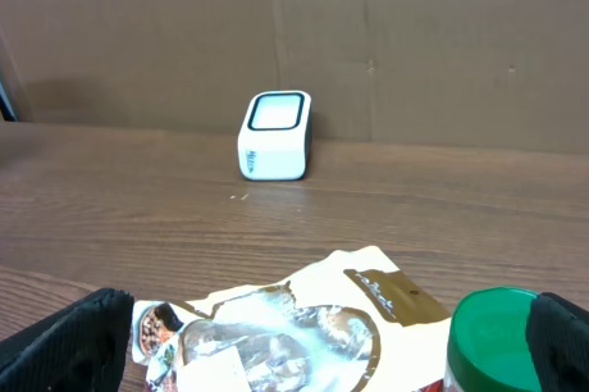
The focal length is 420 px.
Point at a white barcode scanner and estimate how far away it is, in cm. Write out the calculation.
Position in the image: (275, 130)
Endpoints: (238, 135), (311, 135)
Size in pixels = 311 - 238 = 73 px
Actual size: about 9.7 cm
Depth = focal length * actual size / size in pixels = 420 * 9.7 / 73 = 55.8 cm
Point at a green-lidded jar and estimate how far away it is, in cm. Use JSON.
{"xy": [489, 354], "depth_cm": 19.9}
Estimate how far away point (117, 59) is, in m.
0.774
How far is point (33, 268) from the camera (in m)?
0.421
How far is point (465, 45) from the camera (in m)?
0.562
